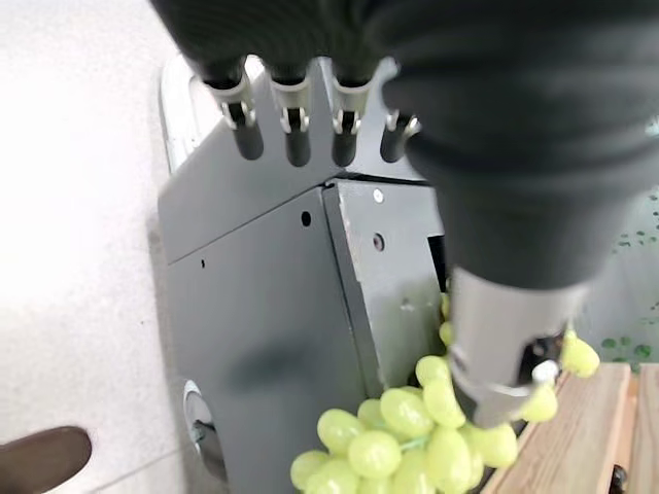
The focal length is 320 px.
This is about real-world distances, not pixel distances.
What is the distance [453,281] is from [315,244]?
0.16 m

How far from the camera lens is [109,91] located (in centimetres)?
55.8

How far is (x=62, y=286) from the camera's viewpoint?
0.46 meters

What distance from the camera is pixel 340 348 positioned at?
217 mm

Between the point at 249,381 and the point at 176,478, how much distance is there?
0.32 metres

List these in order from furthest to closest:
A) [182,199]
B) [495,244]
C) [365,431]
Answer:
[182,199] → [365,431] → [495,244]

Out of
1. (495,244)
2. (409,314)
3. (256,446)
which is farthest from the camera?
(256,446)

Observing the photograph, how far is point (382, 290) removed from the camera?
8.44 inches

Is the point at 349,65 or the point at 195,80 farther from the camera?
the point at 195,80

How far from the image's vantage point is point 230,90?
0.363 feet

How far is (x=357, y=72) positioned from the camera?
0.10 meters

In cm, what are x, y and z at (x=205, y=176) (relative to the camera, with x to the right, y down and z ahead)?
(-14.4, -9.9, 36.0)

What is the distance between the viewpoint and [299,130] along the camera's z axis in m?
0.15

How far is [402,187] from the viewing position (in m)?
0.27

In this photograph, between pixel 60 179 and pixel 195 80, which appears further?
pixel 195 80

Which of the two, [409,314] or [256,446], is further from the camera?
[256,446]

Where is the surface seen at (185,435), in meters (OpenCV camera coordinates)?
(-0.235, 0.269, 0.511)

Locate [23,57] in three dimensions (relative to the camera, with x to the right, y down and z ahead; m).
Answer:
(-0.478, -0.320, 0.487)

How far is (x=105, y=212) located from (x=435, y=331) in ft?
1.74

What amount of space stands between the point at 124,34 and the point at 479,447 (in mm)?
819

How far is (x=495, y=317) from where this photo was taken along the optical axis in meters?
0.07

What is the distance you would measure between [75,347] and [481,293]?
558 millimetres

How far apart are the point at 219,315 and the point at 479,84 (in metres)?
0.35
